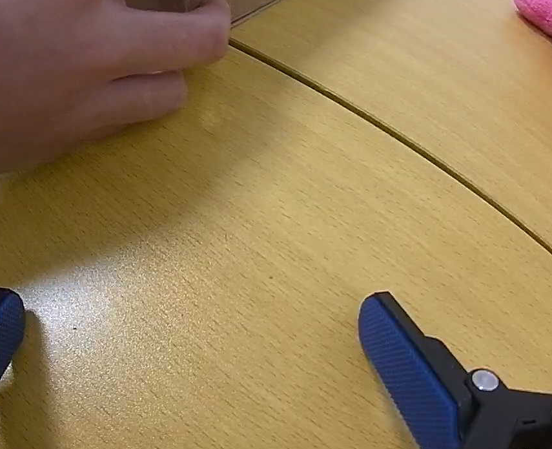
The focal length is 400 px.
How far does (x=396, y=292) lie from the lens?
130 millimetres

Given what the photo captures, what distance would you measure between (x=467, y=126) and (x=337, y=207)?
95mm

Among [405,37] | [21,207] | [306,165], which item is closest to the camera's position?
[21,207]

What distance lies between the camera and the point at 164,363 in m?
0.106

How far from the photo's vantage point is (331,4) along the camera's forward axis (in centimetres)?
22.0

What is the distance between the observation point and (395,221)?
0.144 m

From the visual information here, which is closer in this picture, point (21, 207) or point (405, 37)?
point (21, 207)

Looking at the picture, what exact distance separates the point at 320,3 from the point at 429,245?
0.535 feet

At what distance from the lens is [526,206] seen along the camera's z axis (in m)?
0.162

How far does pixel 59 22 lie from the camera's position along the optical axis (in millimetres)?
79

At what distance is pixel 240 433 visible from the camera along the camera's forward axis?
0.100 meters

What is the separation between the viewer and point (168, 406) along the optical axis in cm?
10.0

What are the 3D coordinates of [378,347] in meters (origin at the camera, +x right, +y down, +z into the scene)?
(0.030, 0.034, 0.106)

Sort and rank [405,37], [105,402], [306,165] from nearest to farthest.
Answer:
[105,402]
[306,165]
[405,37]

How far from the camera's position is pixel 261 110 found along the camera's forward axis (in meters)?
0.161

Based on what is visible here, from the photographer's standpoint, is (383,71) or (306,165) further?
(383,71)

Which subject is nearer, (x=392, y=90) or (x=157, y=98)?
(x=157, y=98)

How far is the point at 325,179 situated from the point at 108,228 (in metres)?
0.080

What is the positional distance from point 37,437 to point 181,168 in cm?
10.3

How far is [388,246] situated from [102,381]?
10.3 cm

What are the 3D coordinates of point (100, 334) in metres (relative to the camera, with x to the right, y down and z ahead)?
(-0.050, 0.034, 0.106)

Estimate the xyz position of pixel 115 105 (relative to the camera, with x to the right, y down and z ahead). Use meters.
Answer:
(-0.050, -0.038, 0.115)
